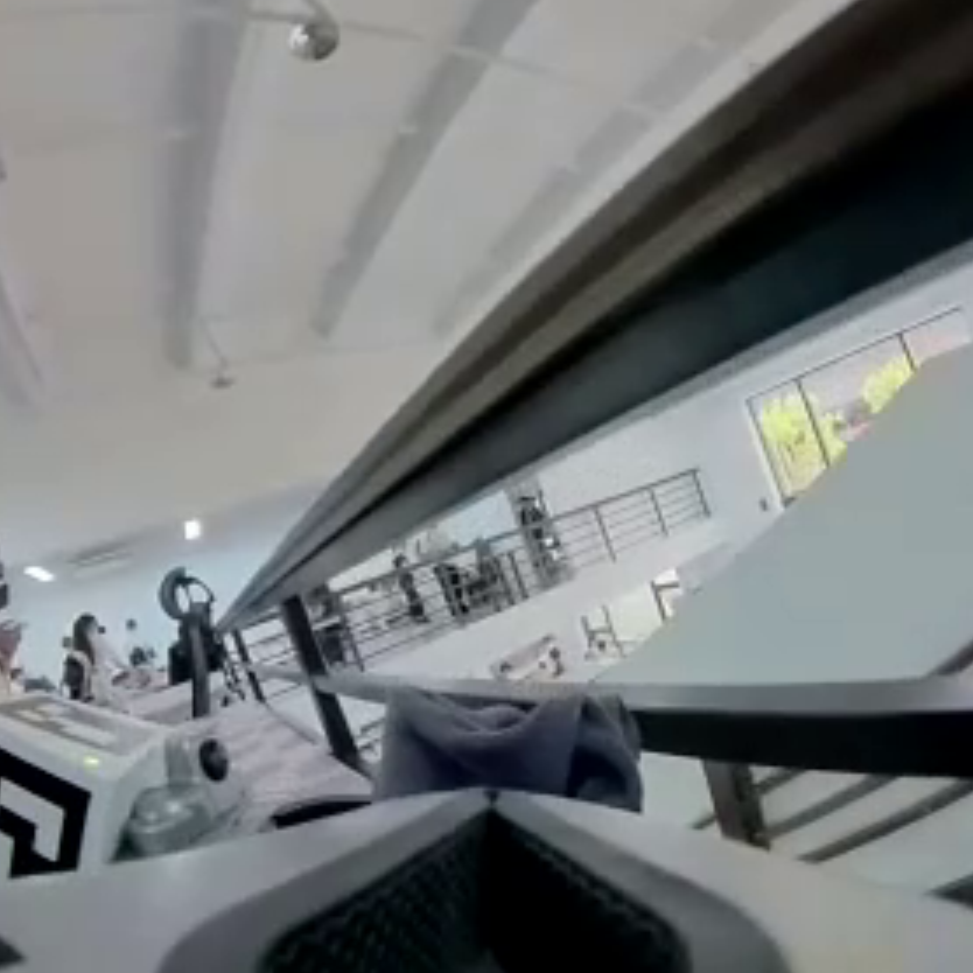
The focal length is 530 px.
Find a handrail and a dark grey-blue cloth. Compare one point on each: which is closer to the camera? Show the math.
Handrail: pixel (855, 162), depth ≈ 11.6 cm
Dark grey-blue cloth: pixel (575, 750), depth ≈ 16.7 cm
Comparison: 11.6 < 16.7
Answer: handrail
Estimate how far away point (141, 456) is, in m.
4.600
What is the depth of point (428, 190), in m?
3.745
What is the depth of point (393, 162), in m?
3.401
